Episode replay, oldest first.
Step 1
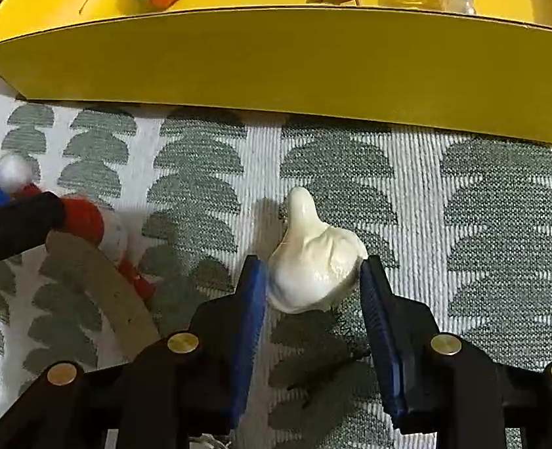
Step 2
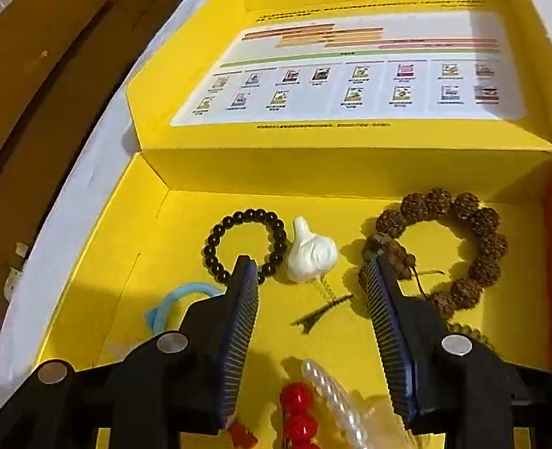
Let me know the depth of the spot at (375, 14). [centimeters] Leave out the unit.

36.7

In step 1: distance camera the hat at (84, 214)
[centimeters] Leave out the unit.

15.2

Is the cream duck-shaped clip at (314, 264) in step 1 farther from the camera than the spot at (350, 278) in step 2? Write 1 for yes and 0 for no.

0

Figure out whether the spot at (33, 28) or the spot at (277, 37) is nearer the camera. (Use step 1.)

spot at (277, 37)

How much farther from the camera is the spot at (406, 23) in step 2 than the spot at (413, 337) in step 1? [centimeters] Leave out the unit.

25.2

